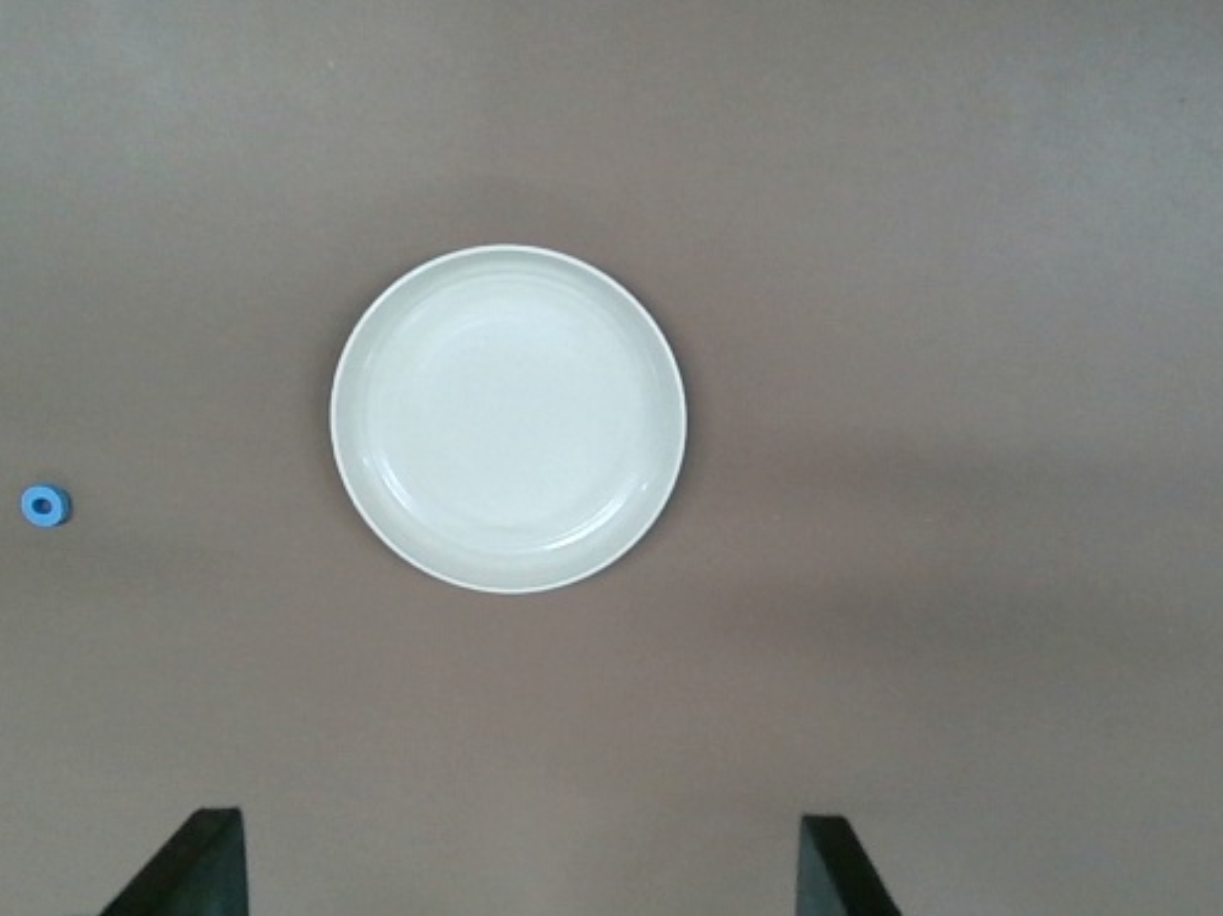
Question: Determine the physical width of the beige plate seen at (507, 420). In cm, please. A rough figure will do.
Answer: The estimated width of the beige plate seen at (507, 420) is 20 centimeters.

